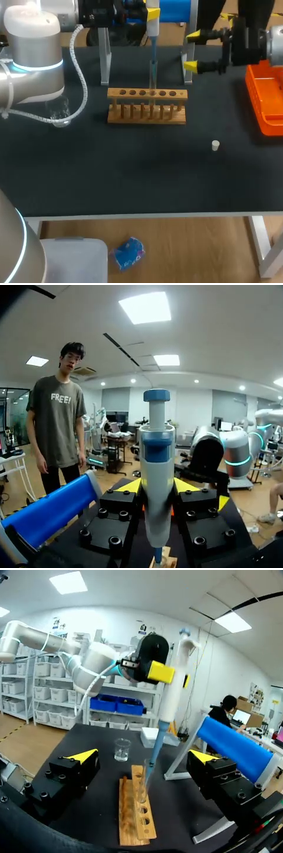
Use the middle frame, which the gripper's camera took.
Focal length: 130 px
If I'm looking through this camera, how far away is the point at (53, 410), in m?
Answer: Approximately 0.620 m
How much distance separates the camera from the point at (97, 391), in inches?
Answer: Approximately 240.6 in
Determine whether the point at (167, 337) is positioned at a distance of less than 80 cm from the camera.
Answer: No
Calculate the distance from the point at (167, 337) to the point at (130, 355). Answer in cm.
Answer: Approximately 112.7 cm
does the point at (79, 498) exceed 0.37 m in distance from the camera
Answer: No
